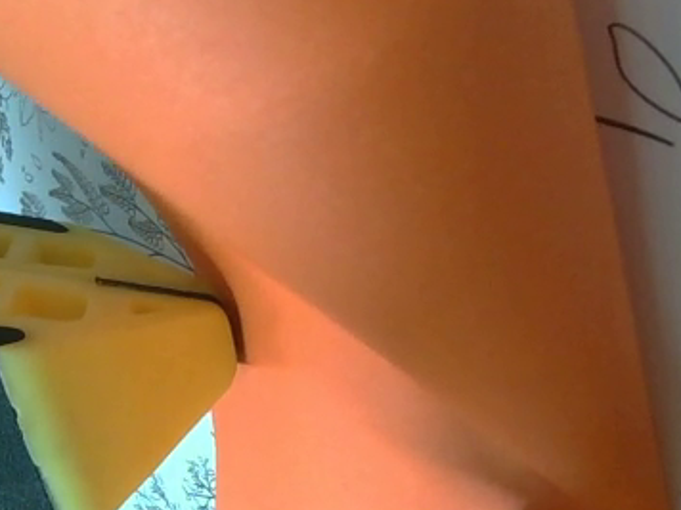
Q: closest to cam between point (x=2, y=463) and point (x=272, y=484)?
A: point (x=2, y=463)
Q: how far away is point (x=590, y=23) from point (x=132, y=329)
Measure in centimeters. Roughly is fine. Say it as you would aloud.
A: eight centimetres
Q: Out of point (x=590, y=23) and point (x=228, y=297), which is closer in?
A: point (x=590, y=23)
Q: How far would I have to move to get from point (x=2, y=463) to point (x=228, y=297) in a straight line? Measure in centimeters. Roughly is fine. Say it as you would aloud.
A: four centimetres
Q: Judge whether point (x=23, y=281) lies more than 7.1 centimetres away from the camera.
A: yep
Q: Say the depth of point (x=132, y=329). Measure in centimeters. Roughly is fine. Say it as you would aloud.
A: eleven centimetres
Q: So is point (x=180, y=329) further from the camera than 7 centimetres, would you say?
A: yep
